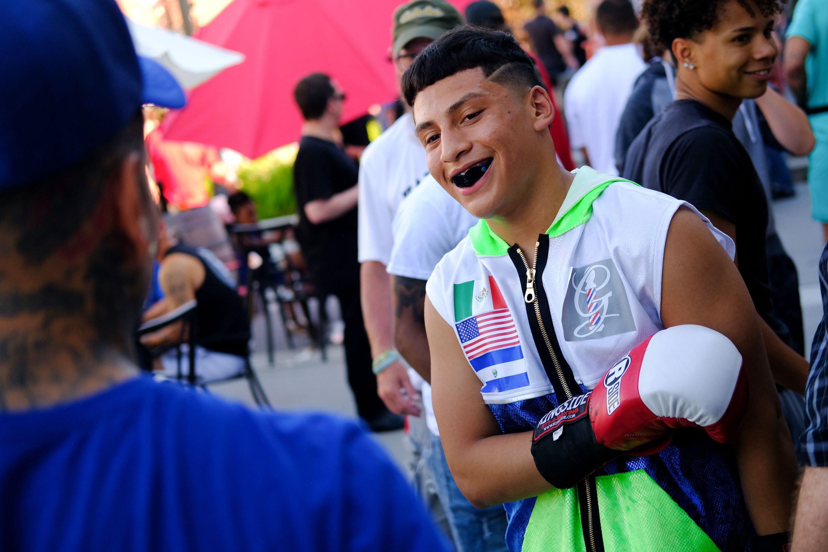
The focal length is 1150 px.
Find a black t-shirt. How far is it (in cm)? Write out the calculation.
Location: (707, 180)
Edge pixels: (661, 113), (773, 324)
Apparent span = √((773 - 661)² + (324 - 113)²) = 239 px
Physical span ≈ 42.9 cm
Depth = focal length × physical span / apparent span = 1150 × 42.9 / 239 = 206.4 cm
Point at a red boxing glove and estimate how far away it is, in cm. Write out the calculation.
Location: (644, 405)
Edge pixels: (535, 459), (740, 357)
Apparent span = √((740 - 535)² + (459 - 357)²) = 229 px
Physical span ≈ 31.5 cm
Depth = focal length × physical span / apparent span = 1150 × 31.5 / 229 = 158.2 cm
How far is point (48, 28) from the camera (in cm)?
113.6
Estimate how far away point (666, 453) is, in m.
1.650
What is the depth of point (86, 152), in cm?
115.9
